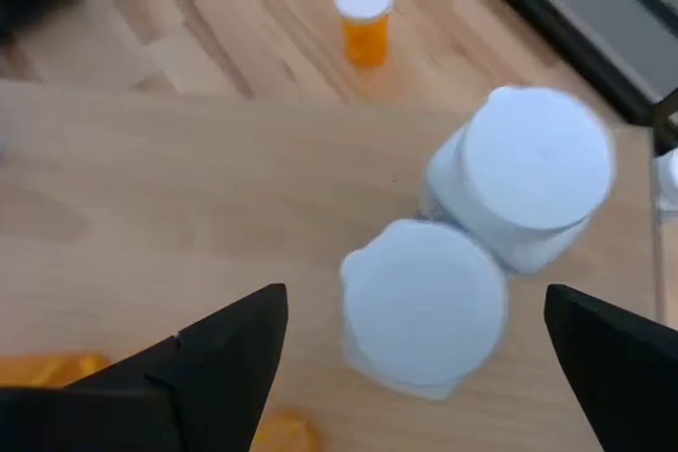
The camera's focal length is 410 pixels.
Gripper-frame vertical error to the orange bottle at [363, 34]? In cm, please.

You'd move 8.7 centimeters up.

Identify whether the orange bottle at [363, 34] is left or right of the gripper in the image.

Should be left.

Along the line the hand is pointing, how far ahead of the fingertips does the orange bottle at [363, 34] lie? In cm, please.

Looks like 26.5 centimeters.

